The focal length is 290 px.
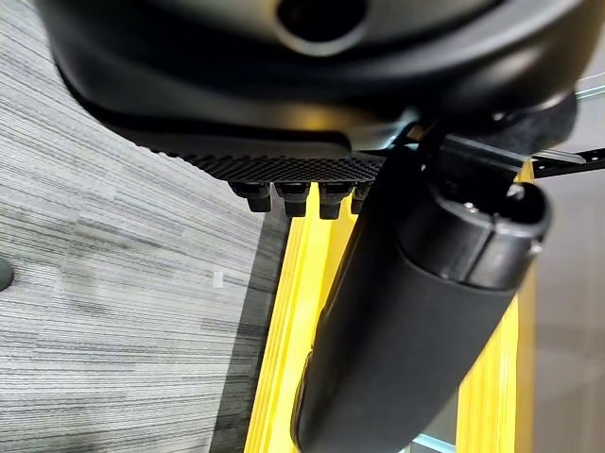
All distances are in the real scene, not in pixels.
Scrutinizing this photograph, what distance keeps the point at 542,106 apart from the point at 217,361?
76.0 cm

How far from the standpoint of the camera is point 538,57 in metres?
0.044

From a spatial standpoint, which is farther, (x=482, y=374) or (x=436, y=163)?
(x=482, y=374)

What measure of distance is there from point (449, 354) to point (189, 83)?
86mm

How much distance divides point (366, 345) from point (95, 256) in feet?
1.983

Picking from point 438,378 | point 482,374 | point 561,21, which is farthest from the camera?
point 482,374

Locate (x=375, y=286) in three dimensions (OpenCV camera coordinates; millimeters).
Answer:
(15, 12, 72)

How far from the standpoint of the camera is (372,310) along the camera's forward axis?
0.244 feet

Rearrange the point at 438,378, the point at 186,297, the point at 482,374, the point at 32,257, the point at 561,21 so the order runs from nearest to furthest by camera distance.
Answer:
the point at 561,21 → the point at 438,378 → the point at 482,374 → the point at 32,257 → the point at 186,297

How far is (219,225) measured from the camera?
0.700m

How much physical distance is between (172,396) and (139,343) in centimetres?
14.3

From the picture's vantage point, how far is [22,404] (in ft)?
1.444

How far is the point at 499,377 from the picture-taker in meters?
0.362

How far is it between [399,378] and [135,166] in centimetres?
64.7

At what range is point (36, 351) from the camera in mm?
458

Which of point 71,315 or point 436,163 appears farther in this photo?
point 71,315

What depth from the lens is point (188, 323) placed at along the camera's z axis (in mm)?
636

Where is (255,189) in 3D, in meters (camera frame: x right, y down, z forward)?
(-0.036, -0.028, 0.169)

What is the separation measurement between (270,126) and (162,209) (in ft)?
2.062

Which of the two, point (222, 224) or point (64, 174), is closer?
point (64, 174)

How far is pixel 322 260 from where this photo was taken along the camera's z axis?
716 mm

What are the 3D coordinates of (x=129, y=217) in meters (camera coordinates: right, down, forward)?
(-0.365, -0.039, 0.559)

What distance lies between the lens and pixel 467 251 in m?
0.061
